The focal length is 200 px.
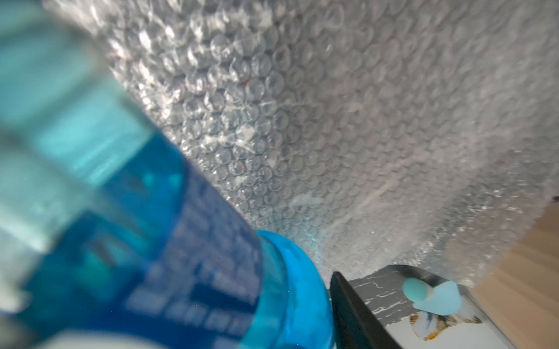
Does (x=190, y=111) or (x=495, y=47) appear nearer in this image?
(x=190, y=111)

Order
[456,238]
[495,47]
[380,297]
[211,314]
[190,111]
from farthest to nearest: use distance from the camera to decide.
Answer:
[380,297]
[456,238]
[495,47]
[190,111]
[211,314]

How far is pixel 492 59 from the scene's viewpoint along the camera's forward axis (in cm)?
12.6

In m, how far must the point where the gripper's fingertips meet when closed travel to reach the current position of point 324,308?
0.028

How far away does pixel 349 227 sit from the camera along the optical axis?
185 mm

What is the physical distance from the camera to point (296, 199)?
0.494ft

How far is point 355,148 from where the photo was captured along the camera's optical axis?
5.42 inches

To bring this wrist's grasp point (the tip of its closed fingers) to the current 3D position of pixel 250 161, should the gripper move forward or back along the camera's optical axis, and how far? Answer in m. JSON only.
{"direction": "forward", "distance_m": 0.029}

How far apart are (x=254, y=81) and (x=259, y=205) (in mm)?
79

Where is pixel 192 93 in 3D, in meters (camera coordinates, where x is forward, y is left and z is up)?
(0.097, 0.039, 0.039)

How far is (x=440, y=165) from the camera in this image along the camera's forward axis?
0.168 meters

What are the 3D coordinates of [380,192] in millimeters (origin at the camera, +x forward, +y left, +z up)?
(169, -94, -13)

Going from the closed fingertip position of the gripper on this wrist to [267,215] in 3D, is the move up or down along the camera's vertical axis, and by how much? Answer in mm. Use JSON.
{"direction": "up", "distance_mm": 23}

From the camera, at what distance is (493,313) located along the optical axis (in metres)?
0.198

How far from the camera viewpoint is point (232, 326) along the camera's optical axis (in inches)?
3.19

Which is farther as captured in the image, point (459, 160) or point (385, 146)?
point (459, 160)

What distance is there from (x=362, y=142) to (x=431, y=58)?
0.057 meters

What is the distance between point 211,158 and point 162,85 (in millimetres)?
42

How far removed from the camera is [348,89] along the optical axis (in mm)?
114

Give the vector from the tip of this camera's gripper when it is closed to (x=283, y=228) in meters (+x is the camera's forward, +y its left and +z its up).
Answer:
(0.070, -0.009, 0.010)

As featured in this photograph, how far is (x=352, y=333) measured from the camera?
6.1 centimetres

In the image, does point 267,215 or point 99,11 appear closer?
point 99,11

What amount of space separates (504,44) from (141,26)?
0.205 meters

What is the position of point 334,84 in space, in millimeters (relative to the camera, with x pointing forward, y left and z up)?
(110, -35, 49)

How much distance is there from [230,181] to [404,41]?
0.412ft

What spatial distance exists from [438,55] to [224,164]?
0.142 m

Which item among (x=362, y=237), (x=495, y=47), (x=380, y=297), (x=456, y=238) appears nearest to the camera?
(x=495, y=47)
